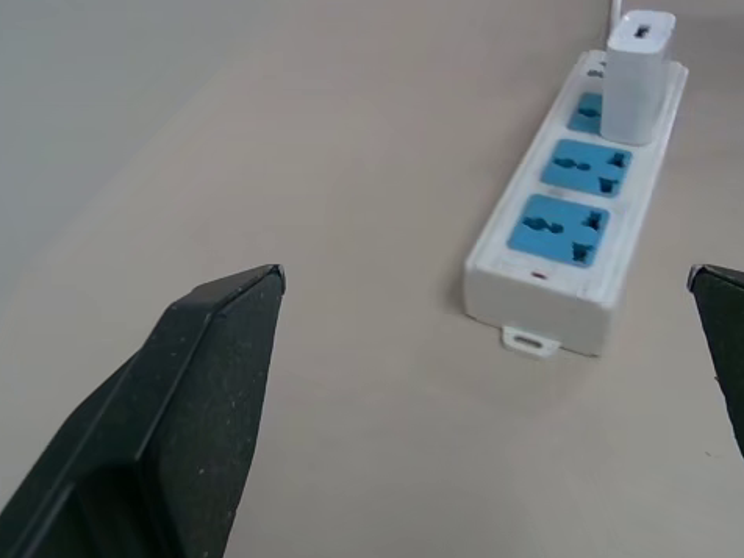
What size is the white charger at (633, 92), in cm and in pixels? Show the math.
Physical size ≈ 6.0 cm
Edge pixels: (627, 142), (644, 12)
Size in the image = √((644 − 627)² + (142 − 12)²) = 131 px
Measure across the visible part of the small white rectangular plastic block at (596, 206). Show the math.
Physical size ≈ 5.5 cm
Edge pixels: (511, 179), (642, 221)
Size in the image = √((642 − 511)² + (221 − 179)²) = 138 px
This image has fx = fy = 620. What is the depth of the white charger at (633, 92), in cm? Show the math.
Depth = focal length × physical size / size in the image = 620 × 6.0 / 131 = 28.4 cm
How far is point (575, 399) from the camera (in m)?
0.221
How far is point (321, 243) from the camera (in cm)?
28.6
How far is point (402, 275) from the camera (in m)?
0.269
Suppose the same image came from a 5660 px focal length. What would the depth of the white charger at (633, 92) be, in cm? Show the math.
Depth = focal length × physical size / size in the image = 5660 × 6.0 / 131 = 259.2 cm
